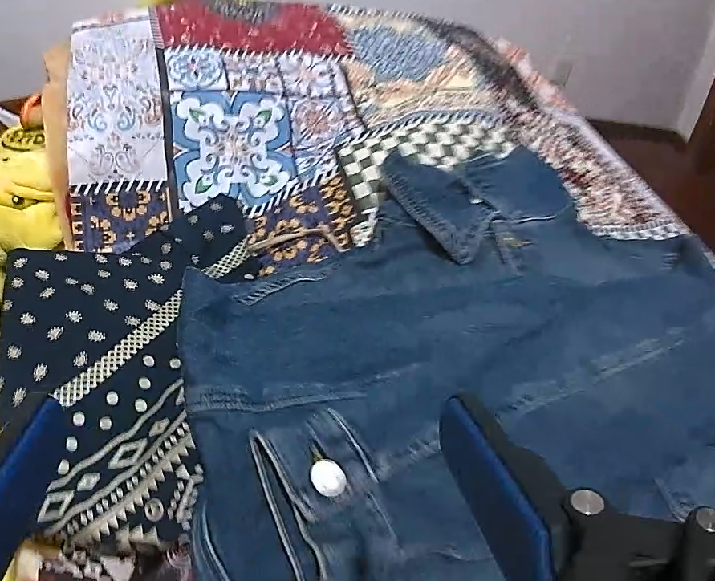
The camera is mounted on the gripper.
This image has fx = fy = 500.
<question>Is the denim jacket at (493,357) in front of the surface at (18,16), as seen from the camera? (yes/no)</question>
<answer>Yes</answer>
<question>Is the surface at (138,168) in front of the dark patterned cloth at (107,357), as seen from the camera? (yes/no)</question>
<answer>No</answer>
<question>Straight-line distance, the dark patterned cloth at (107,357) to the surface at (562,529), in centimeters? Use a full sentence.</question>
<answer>Measured in 3D, the distance from the dark patterned cloth at (107,357) to the surface at (562,529) is 30.8 cm.</answer>
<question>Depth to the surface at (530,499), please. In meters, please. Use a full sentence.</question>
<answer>The depth of the surface at (530,499) is 0.081 m.</answer>
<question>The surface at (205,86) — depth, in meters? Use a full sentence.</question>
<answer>Looking through the camera, the surface at (205,86) is about 0.462 m away.</answer>
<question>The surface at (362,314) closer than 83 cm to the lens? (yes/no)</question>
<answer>Yes</answer>
